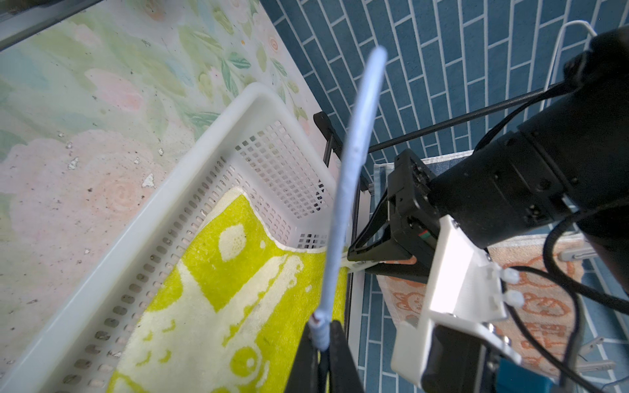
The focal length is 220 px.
distance from camera to point [188, 353]?
(A) 216 mm (B) 426 mm
=> A
Given point [219, 18] and point [110, 209], return the one closer to the camera.
(A) point [110, 209] (B) point [219, 18]
=> A
Give the 3D distance separating point [219, 18] and point [110, 209].
(A) 1499 mm (B) 686 mm (C) 143 mm (D) 314 mm
=> D
What depth would a depth sensor at the camera report for point [166, 246]?
(A) 234 mm (B) 127 mm
=> A
